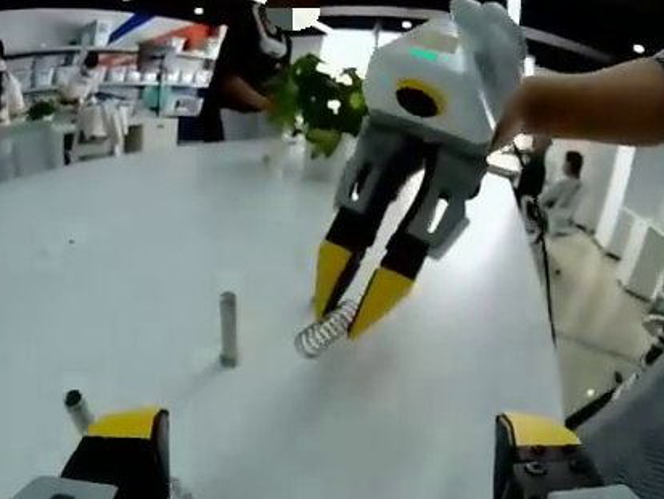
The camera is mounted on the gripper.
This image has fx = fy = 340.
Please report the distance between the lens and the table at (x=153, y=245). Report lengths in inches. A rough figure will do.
16
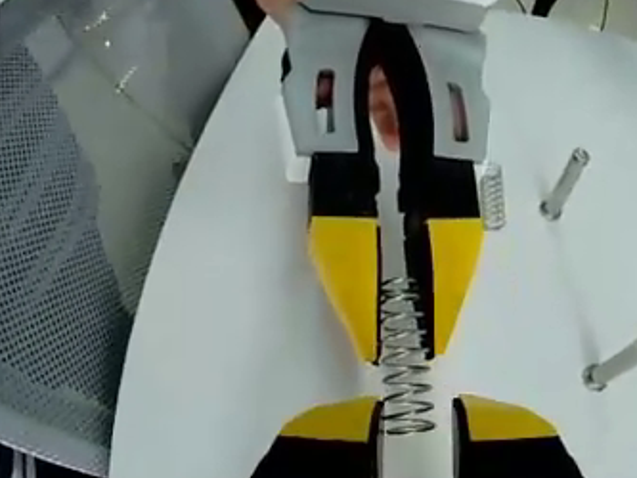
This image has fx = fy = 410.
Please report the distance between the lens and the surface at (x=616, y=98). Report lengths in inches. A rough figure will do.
13
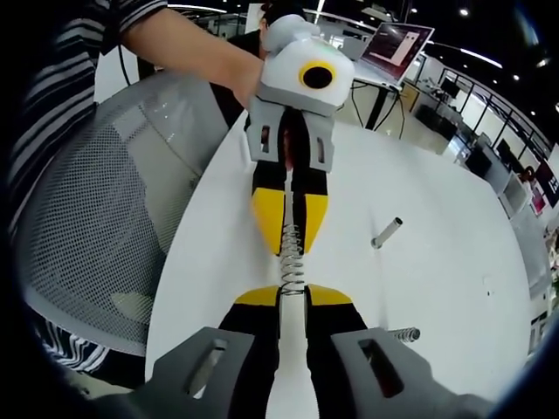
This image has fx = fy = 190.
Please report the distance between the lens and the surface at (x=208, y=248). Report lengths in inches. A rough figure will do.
8
